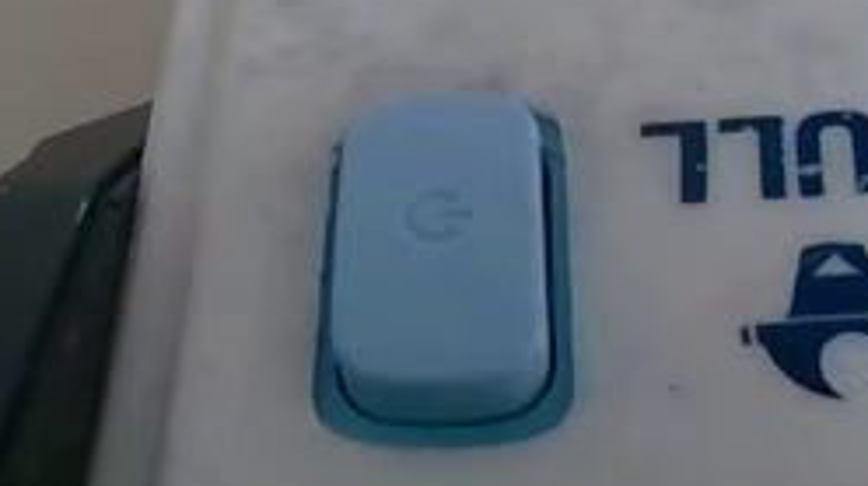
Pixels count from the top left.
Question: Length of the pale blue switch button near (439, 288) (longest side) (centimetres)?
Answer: Around 1.7 centimeters.

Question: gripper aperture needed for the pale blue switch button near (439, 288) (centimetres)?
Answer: Around 1.0 centimeters.

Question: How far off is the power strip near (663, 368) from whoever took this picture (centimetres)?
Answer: Around 6.5 centimeters.

